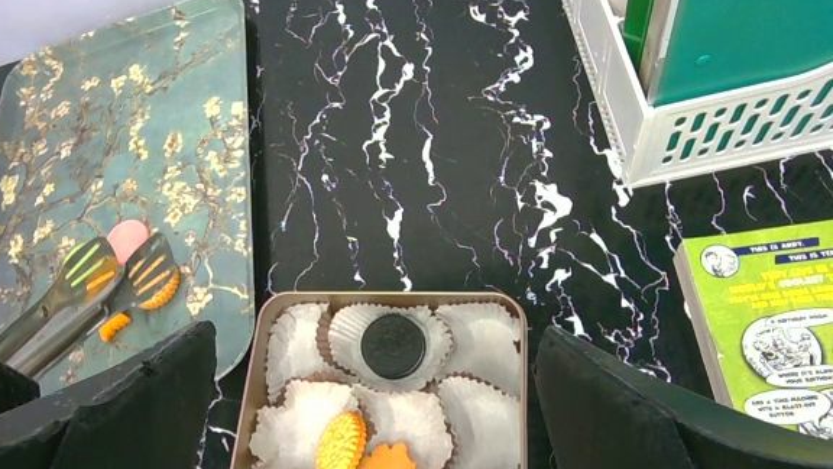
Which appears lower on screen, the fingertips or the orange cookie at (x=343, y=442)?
The orange cookie at (x=343, y=442) is lower in the photo.
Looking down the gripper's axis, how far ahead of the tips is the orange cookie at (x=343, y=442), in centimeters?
That'd be 7 cm.
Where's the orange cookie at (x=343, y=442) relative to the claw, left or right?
The orange cookie at (x=343, y=442)? left.
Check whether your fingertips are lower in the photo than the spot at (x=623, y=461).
No.
